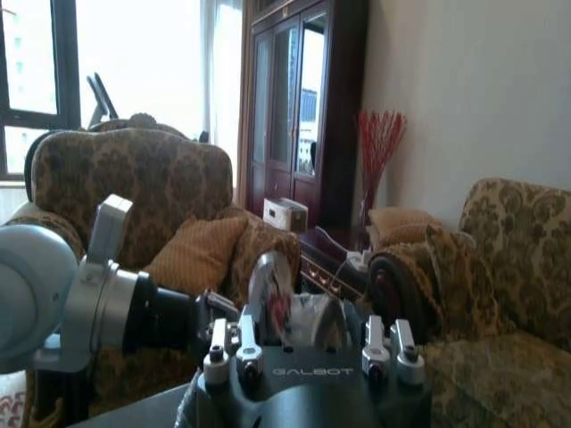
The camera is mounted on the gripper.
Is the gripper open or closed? The gripper is open.
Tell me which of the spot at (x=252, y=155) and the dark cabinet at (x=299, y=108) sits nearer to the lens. dark cabinet at (x=299, y=108)
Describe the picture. A robot's gripper and arm are in a living room with patterned upholstered seats, a tall dark wooden cabinet with glass doors, red decorative branches and a bright window.
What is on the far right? It is a sofa with patterned upholstery.
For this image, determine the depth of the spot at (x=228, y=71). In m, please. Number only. 3.82
